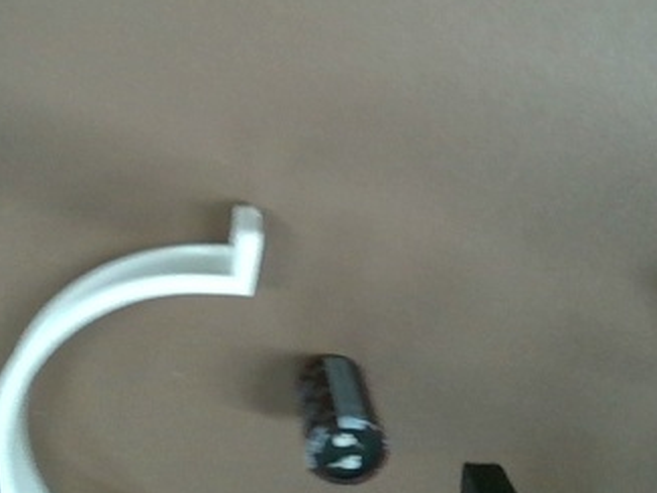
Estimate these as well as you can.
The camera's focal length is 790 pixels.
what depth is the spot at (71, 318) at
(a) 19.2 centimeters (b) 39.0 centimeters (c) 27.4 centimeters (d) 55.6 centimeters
c
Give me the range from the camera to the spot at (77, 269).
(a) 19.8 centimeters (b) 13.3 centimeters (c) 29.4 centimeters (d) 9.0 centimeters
c
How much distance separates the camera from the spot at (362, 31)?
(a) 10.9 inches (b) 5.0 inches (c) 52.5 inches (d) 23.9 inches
a
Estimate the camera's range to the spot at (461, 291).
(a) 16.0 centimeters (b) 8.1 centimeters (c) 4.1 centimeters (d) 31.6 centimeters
d
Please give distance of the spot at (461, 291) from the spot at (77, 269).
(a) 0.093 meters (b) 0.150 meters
b
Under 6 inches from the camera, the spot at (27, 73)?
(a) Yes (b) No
b
